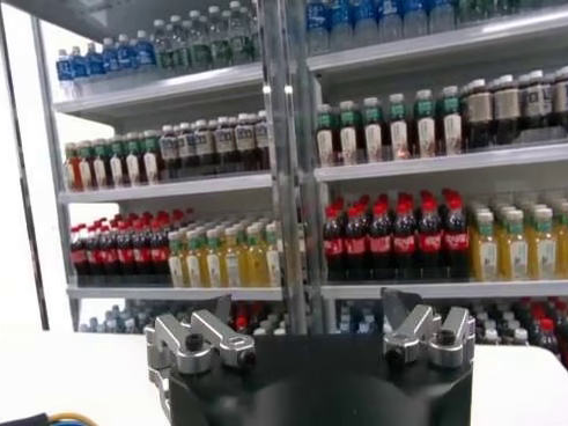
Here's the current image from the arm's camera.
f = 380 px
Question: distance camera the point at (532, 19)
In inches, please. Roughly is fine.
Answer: 39 in

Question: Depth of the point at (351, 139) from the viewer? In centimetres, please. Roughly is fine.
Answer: 115 cm

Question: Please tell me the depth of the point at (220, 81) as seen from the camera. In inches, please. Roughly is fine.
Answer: 50 in

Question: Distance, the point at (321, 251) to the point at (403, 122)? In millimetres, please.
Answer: 458 mm

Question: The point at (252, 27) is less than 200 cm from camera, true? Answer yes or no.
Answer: yes

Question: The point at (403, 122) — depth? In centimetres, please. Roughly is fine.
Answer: 110 cm

